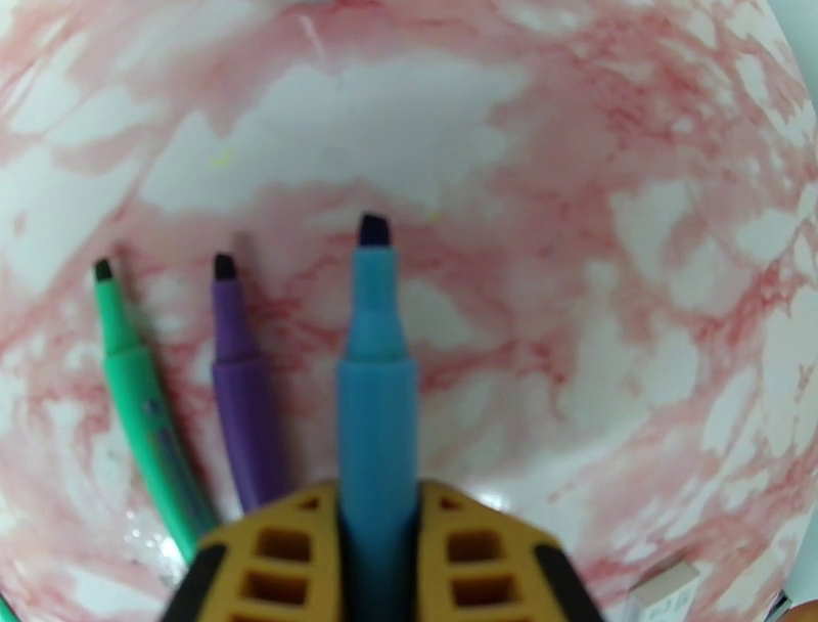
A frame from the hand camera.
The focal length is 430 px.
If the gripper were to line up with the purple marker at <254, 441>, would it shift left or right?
The answer is left.
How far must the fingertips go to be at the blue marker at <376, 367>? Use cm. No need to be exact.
The fingertips are 4 cm from the blue marker at <376, 367>.
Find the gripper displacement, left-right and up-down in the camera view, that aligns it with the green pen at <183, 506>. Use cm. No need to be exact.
Needs 6 cm left and 1 cm down to point at the green pen at <183, 506>.
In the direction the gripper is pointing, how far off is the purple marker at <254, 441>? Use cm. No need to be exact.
1 cm from the fingertips.
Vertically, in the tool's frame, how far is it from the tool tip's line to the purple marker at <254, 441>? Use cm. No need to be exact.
Jog 1 cm up.
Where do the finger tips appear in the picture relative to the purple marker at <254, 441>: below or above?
The finger tips appear below the purple marker at <254, 441> in the picture.
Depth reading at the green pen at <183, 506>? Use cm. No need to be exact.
Around 10 cm.
